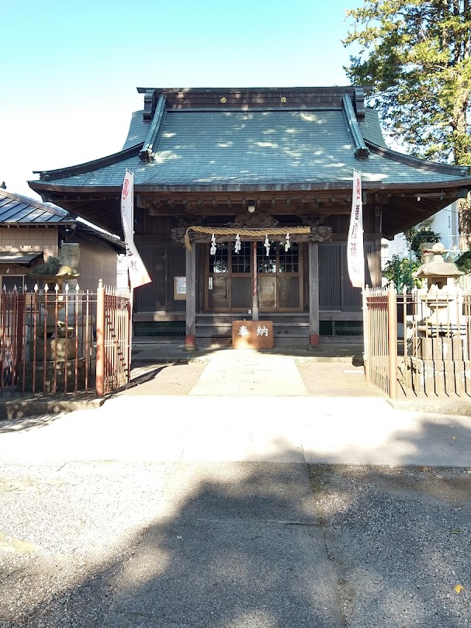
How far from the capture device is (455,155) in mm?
17580

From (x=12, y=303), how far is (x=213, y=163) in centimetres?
692

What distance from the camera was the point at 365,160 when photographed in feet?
39.7

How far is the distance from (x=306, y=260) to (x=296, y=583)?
10353 mm

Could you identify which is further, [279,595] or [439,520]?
[439,520]

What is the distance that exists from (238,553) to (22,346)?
5342mm

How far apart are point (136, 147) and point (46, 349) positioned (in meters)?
7.92

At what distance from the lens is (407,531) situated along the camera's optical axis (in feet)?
10.7

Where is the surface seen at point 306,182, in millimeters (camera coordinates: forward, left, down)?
(9787, -1571, -2932)

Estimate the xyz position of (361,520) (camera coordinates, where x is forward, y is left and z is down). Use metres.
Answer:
(3.43, -0.93, 1.51)

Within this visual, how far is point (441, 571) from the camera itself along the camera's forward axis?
9.14 ft

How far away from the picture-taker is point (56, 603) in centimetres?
253

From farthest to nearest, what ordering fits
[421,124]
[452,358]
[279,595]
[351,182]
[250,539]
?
[421,124], [351,182], [452,358], [250,539], [279,595]

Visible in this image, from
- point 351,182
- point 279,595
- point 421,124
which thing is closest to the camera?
point 279,595

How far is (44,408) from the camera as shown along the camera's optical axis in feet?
20.5

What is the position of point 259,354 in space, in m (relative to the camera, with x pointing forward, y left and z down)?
(10.61, -0.56, 0.92)

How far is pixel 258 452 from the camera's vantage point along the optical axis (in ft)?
15.7

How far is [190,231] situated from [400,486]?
8334 mm

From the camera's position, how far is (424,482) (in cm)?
410

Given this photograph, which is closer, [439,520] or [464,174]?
[439,520]

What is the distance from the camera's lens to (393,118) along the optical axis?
20.2m

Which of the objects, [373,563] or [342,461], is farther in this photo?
[342,461]

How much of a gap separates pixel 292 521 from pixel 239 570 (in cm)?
72
